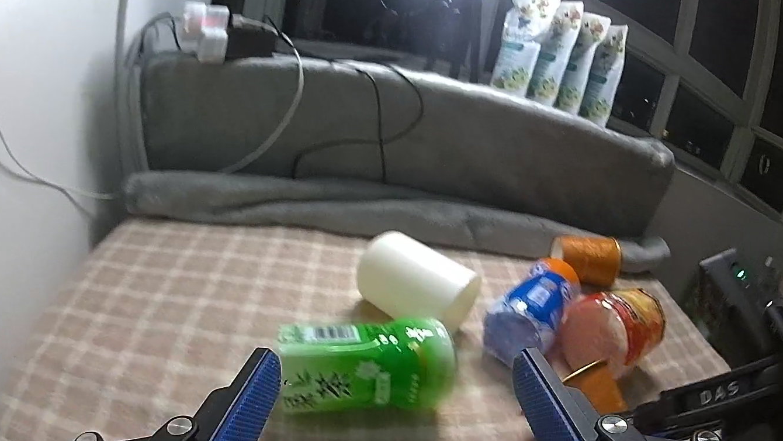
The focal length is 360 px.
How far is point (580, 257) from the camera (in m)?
0.418
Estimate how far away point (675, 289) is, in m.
0.644
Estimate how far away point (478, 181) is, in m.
0.471
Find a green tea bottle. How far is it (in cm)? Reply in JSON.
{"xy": [337, 367], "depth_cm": 21.1}
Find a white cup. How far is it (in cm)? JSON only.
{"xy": [405, 277], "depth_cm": 29.5}
